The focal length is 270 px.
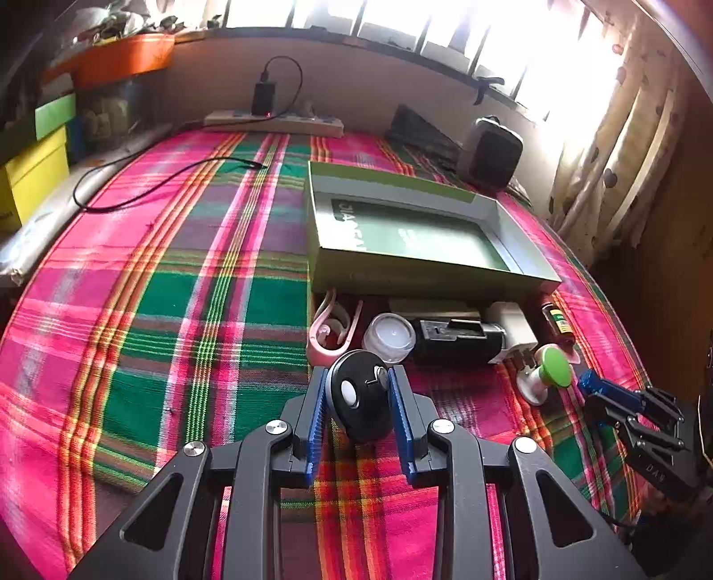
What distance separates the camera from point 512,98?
46.7cm

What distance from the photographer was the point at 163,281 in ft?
0.499

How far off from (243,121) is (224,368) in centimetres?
44.4

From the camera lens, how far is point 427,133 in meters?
0.502

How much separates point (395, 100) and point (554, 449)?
2.111ft

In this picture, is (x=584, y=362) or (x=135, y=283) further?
(x=584, y=362)

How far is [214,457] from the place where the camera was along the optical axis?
0.207 feet

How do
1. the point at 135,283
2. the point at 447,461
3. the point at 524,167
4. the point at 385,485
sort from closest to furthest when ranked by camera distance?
the point at 447,461 → the point at 385,485 → the point at 135,283 → the point at 524,167

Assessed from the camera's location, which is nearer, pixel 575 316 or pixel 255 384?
pixel 255 384

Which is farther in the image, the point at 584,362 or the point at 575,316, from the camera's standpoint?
the point at 575,316

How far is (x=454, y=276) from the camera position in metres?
0.182

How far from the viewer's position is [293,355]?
14.5 cm

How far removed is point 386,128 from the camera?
0.524 meters

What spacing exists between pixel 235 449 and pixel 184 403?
0.213ft

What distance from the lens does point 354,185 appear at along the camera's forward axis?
0.268m

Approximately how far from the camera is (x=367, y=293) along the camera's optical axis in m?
0.182

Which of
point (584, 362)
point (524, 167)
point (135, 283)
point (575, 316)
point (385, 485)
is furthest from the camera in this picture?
point (524, 167)

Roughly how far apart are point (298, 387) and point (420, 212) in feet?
0.776

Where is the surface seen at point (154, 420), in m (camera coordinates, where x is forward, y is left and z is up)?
(0.099, 0.099, -0.058)

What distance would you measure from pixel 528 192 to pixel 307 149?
0.668 meters

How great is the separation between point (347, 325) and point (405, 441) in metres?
0.087

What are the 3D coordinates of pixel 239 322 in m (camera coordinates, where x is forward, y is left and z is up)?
(0.150, 0.067, -0.011)

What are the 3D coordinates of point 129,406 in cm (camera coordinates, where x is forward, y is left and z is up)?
(9.8, 11.6, -5.3)
